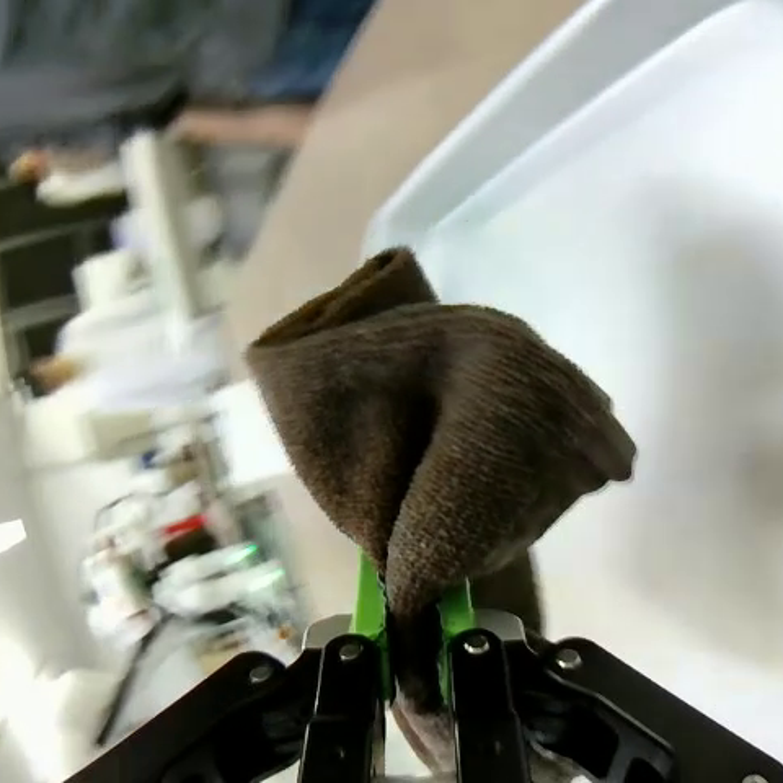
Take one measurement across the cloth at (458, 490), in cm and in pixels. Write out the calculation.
Real size: about 6.1 cm
Edges: (351, 536), (618, 424)
Apparent size = sqrt((618 - 351)^2 + (536 - 424)^2) = 290 px
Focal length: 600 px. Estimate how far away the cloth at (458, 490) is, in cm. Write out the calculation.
Depth = focal length * real size / apparent size = 600 * 6.1 / 290 = 12.6 cm
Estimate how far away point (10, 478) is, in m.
4.54
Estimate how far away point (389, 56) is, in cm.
30.9
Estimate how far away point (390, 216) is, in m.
0.31
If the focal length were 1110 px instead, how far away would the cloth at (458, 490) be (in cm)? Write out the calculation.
Depth = focal length * real size / apparent size = 1110 * 6.1 / 290 = 23.3 cm
